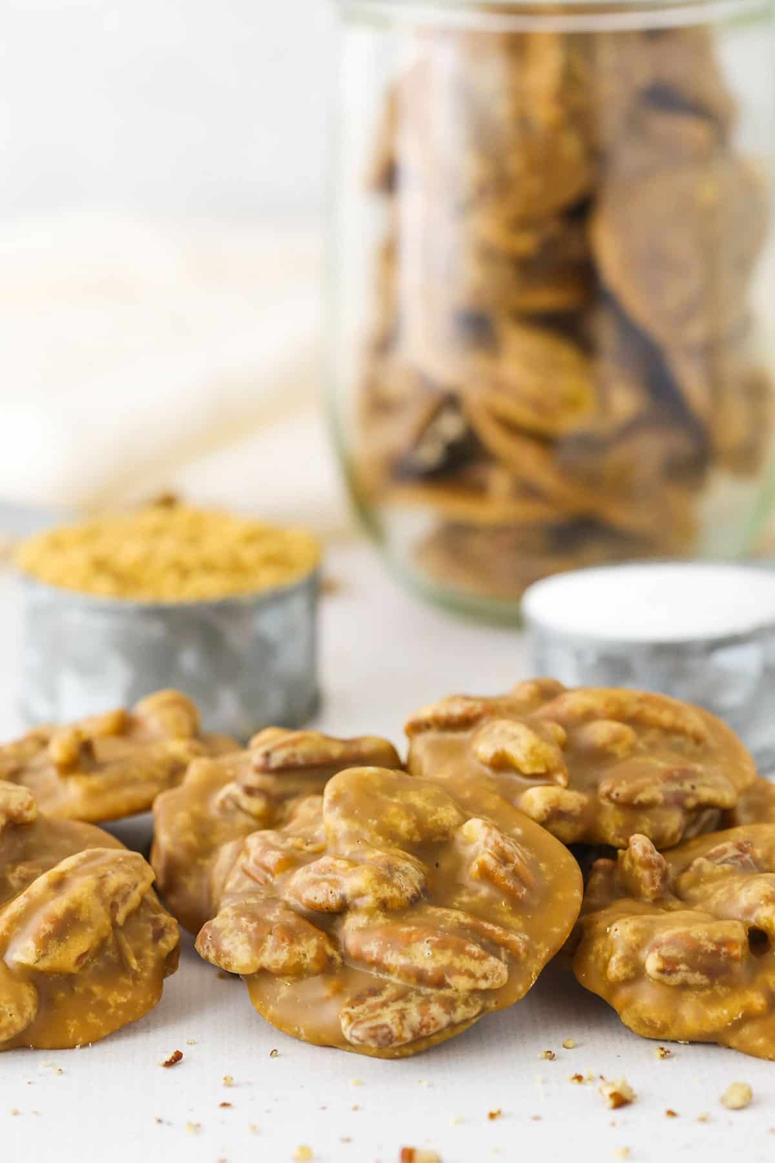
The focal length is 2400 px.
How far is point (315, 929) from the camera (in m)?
0.426
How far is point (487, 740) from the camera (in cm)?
45.8
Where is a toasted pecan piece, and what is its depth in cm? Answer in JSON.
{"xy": [404, 1016], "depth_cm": 41.4}
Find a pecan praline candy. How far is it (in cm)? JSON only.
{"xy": [392, 911], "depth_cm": 42.5}
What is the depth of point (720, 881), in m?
0.442
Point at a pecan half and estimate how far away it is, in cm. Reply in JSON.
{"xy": [423, 955], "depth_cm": 41.5}
